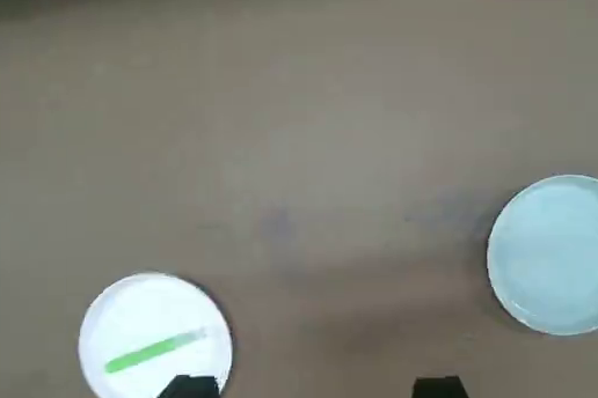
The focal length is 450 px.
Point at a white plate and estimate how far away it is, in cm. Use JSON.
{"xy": [569, 252], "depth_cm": 52.3}
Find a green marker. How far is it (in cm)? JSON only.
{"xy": [126, 361], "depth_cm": 54.4}
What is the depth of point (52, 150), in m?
0.532
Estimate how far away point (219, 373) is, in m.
0.536
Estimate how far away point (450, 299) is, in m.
0.535
